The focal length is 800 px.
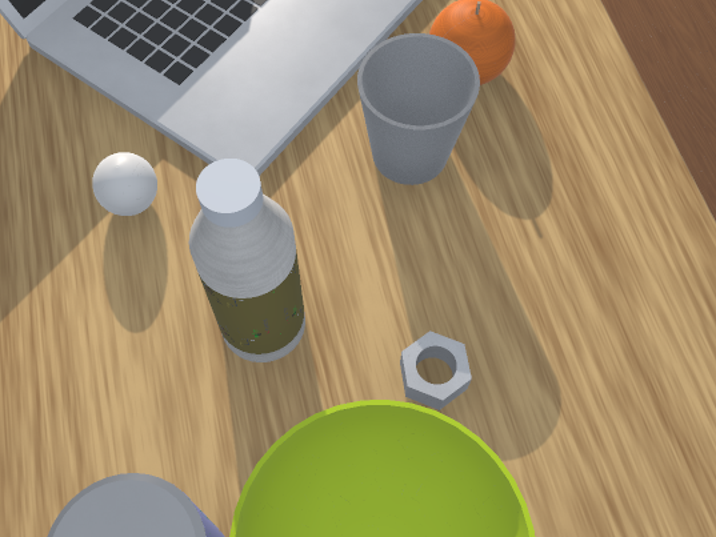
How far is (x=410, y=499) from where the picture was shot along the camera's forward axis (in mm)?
460

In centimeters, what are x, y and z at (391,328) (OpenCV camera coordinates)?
(2.1, 3.8, 51.3)

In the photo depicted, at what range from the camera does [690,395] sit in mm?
495

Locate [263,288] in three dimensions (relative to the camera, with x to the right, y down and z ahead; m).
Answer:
(-0.049, 0.010, 0.410)

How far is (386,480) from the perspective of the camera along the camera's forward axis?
0.464 m

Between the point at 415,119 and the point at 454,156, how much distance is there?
3.9cm

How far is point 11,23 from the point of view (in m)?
0.600

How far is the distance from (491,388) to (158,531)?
0.751 ft

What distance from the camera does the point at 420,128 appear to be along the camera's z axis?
0.486m

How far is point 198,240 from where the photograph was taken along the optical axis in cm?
39.6

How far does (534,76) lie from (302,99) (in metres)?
0.175

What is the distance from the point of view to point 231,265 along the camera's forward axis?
1.286ft

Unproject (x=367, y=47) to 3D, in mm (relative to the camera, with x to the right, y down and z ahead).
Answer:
(7, -166, 602)

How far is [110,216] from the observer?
1.800 ft

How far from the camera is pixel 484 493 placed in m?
0.443
